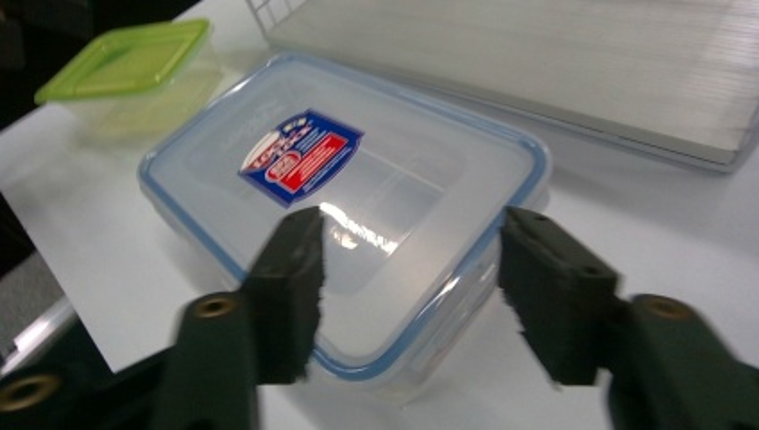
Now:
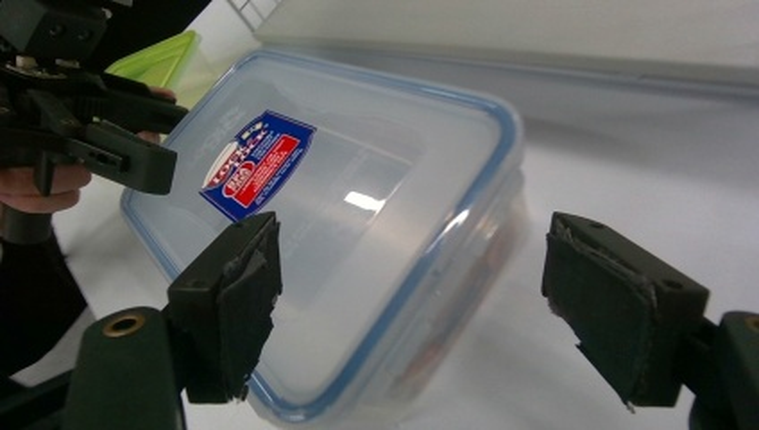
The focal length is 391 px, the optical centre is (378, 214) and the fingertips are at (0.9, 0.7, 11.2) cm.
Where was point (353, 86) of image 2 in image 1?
[396, 103]
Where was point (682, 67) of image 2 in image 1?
[655, 136]
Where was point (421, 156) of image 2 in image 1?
[461, 174]
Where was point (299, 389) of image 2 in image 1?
[353, 354]
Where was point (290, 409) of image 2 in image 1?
[345, 369]
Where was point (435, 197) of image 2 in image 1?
[473, 210]
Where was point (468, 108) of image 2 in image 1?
[504, 138]
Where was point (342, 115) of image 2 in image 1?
[386, 126]
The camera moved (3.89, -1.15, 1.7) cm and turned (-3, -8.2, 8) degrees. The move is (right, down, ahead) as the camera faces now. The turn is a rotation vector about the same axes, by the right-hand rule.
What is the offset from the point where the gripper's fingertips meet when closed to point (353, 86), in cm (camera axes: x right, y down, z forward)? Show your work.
Same point in image 1: (396, 103)
Lens distortion: small
Without the rotation = (396, 103) rotated by (3, 8.2, -8) degrees = (436, 73)
Parallax in x = 436 - 353 = 83 px
Pixels from centre = 436 - 378 = 58 px
Depth = (focal length × move right - pixels from centre × move ahead) / parallax = (391 × 3.89 - 58 × 1.7) / 83 = (1520.99 - 98.6) / 83 = 1422.39 / 83 = 17.1 cm
Right of the camera = (x - centre x) × depth / focal length = (353 - 378) × 17.1 / 391 = -1.1 cm
Down from the camera = (y - centre y) × depth / focal length = (86 - 214) × 17.1 / 391 = -5.6 cm
Offset = (right, down, depth) - fingertips = (-1.1, -5.6, 17.1) - (0.9, 0.7, 11.2) = (-2.0, -6.3, 5.9) cm
Between the fingers? no
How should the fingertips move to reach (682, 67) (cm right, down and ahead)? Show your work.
Same point in image 1: (655, 136)
Lens distortion: small
Without the rotation = (655, 136) rotated by (3, 8.2, -8) degrees = (737, 56)
Parallax in x = 737 - 682 = 55 px
Pixels from centre = 737 - 378 = 359 px
Depth = (focal length × move right - pixels from centre × move ahead) / parallax = (391 × 3.89 - 359 × 1.7) / 55 = (1520.99 - 610.3) / 55 = 910.69 / 55 = 16.6 cm
Right of the camera ≈ 13.1 cm
Down from the camera ≈ -6.3 cm
Offset = (right, down, depth) - fingertips = (13.1, -6.3, 16.6) - (0.9, 0.7, 11.2) = (12.2, -7.0, 5.4) cm
Between the fingers? no
